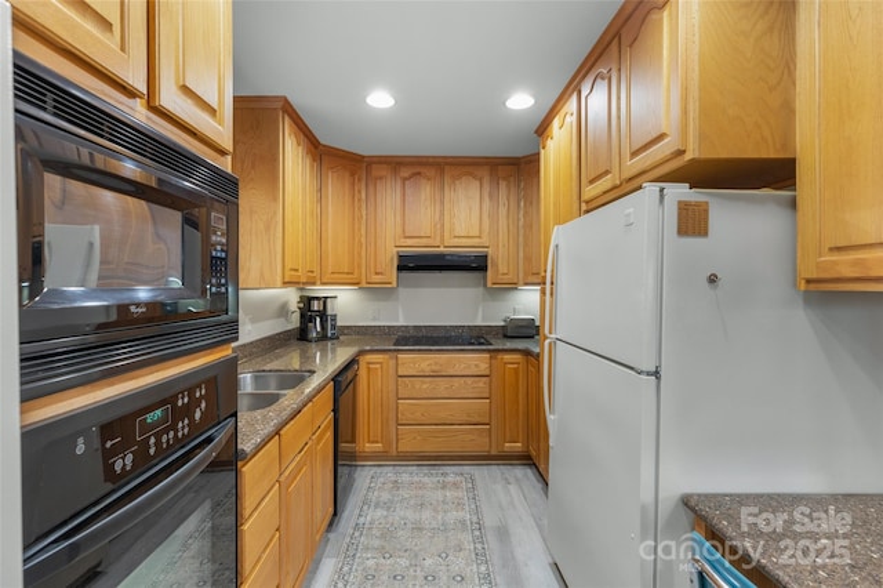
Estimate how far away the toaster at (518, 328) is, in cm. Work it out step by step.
Opposite edges: (502, 327), (537, 327)
Actual span ≈ 30.2 cm
Span in the image = 537 − 502 = 35 px
Focal length ≈ 400 px
Depth = focal length × actual span / span in the image = 400 × 30.2 / 35 = 345.1 cm
